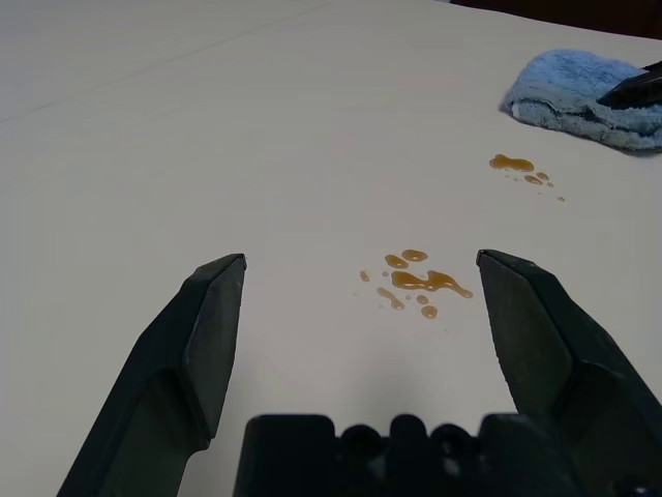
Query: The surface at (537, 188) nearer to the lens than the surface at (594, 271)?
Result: no
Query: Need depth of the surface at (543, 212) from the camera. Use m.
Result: 0.298
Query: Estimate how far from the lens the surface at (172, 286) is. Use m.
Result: 0.226
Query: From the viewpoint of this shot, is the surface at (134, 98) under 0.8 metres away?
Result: yes
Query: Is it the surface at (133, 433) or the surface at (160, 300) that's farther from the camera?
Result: surface at (160, 300)
